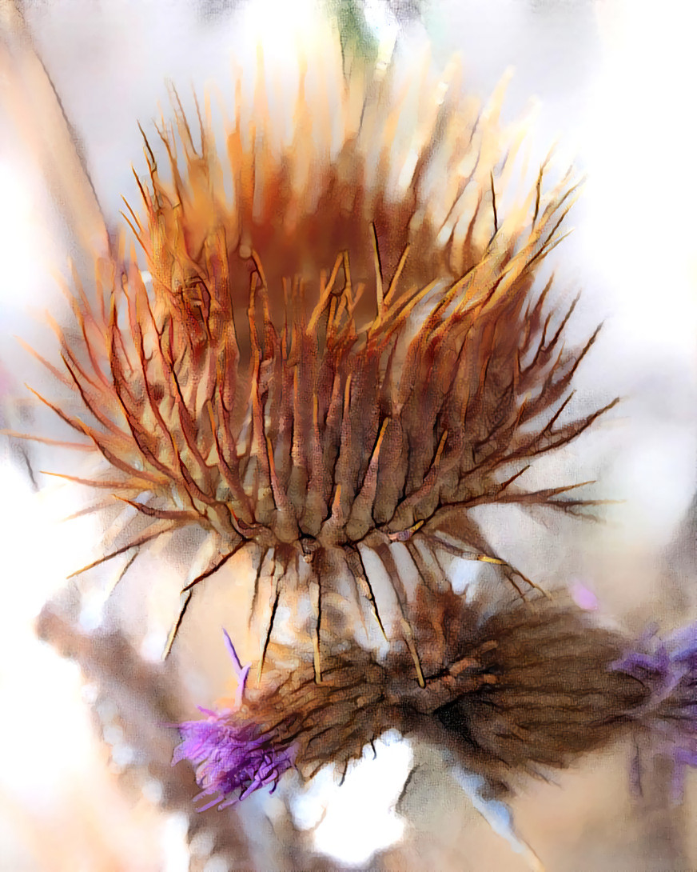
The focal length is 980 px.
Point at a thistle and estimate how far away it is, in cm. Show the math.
Position in the image: (328, 338)
Edges: (171, 639), (441, 86)
Apparent size = sqrt((441 - 171)^2 + (639 - 86)^2) = 615 px
True size: about 4.7 cm
Depth = focal length * true size / apparent size = 980 * 4.7 / 615 = 7.5 cm
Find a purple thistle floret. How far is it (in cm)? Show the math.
Position in the image: (231, 751)
Edges: (224, 630), (238, 800)
Apparent size = sqrt((238 - 224)^2 + (800 - 630)^2) = 171 px
True size: about 1.3 cm
Depth = focal length * true size / apparent size = 980 * 1.3 / 171 = 7.5 cm
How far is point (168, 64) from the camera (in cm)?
7.7
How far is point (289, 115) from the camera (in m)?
0.075
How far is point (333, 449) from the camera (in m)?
0.072
